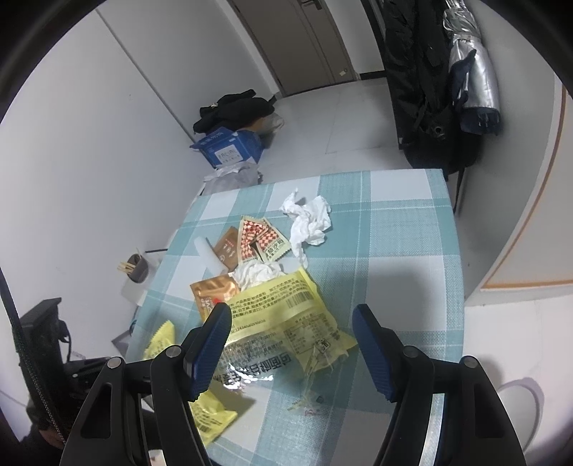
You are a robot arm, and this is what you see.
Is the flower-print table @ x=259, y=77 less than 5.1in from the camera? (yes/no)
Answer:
Not in frame
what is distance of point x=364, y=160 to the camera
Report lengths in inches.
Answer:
About 36.7in
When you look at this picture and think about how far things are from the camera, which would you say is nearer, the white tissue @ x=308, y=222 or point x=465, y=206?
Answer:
The white tissue @ x=308, y=222
